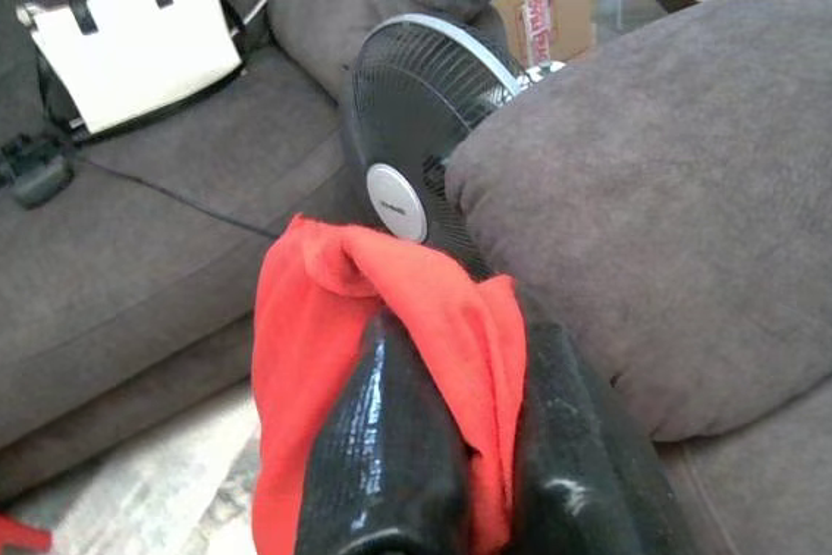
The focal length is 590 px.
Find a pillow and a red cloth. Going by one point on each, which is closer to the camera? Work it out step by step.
Pillow: pixel (672, 187), depth: about 33.2 cm
Red cloth: pixel (327, 275), depth: about 9.4 cm
Compare the depths: 9.4 < 33.2
Answer: red cloth
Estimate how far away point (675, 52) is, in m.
0.38
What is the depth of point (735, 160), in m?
0.33
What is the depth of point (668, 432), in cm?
35.0
